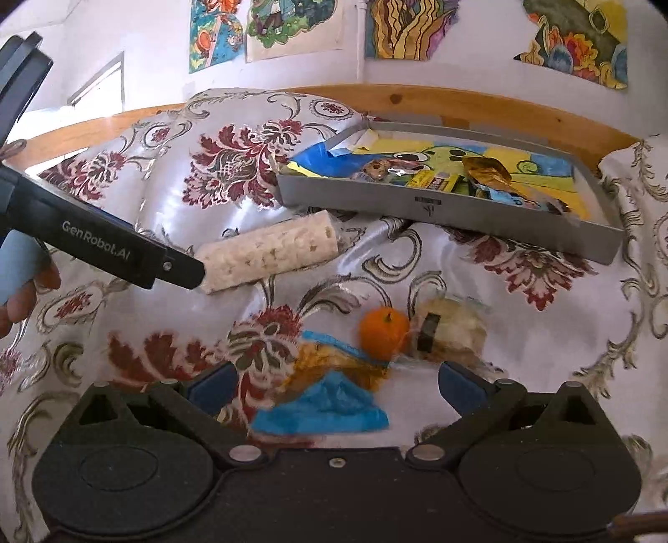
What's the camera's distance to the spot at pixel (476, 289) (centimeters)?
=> roughly 22.1 cm
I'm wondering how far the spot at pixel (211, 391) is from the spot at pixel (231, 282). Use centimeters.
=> roughly 16.5 cm
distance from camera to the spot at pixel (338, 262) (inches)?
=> roughly 9.5 in
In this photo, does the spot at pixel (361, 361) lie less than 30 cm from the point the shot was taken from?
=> yep
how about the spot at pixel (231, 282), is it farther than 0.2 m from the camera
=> yep
